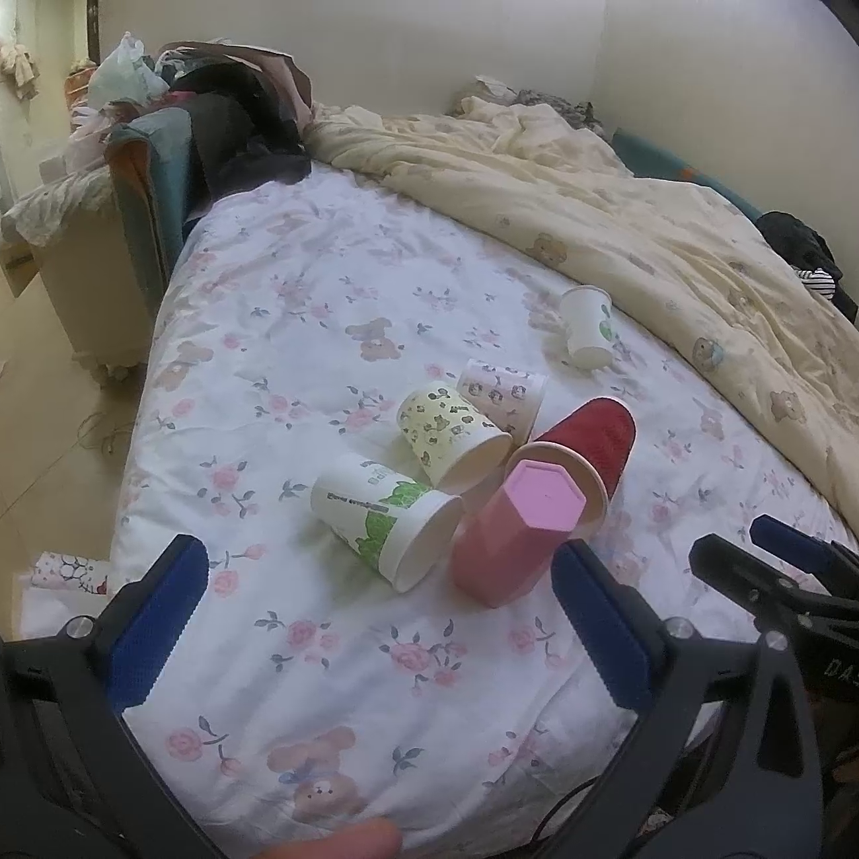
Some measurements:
<question>Which is the more faraway one, the pink hexagonal cup seen at (515, 534) or the red ribbed cup seen at (594, 443)?</question>
<answer>The red ribbed cup</answer>
<question>Which is the more faraway one, the green logo or the yellow patterned cup seen at (452, 429)?</question>
<answer>The green logo</answer>
<question>Which is the more faraway one, the green-printed white cup seen at (385, 529) or the floral bed sheet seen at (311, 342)?</question>
<answer>The floral bed sheet</answer>
<question>gripper aperture needed for the green-printed white cup seen at (385, 529)? A rough figure will do.</question>
<answer>About 6cm</answer>
<question>I'm wondering how far the floral bed sheet is from the pink patterned cup seen at (503, 398). A rough figure will do.</question>
<answer>About 20cm</answer>
